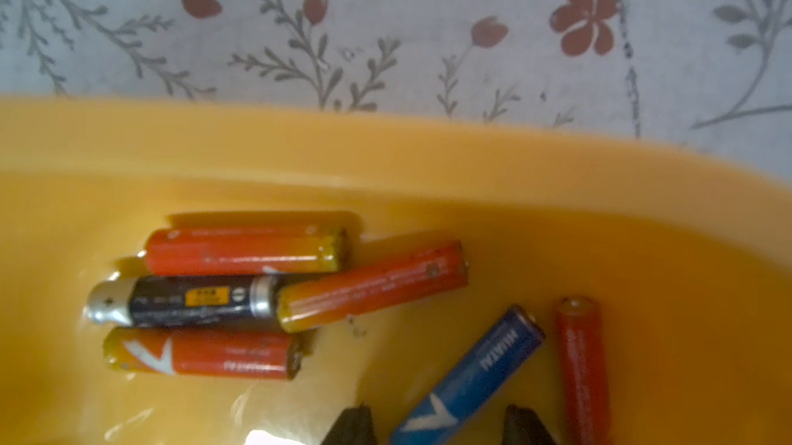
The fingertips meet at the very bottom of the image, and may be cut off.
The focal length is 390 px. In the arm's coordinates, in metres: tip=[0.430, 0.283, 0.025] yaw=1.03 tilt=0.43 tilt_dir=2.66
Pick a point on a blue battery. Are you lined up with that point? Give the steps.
Blue battery: pixel (466, 388)
Going straight down, the gripper lands at: (438, 433)
Error right in the picture ≈ 0.006 m
Error up in the picture ≈ 0.011 m
Picture right, in the arm's axes = (cos(yaw), sin(yaw)) = (cos(1.03), sin(1.03)) = (0.515, 0.857)
Picture up, in the arm's axes = (-sin(yaw), cos(yaw)) = (-0.857, 0.515)
Move = error right × picture right + error up × picture up = 0.006 × (0.515, 0.857) + 0.011 × (-0.857, 0.515) = (-0.006, 0.011) m
Target = tip + move = (0.430, 0.283) + (-0.006, 0.011) = (0.424, 0.294) m
Distance to move = √((-0.006)² + 0.011²) = 0.013 m
Lined up (within 0.02 m)? 0.013 < 0.02, so yes
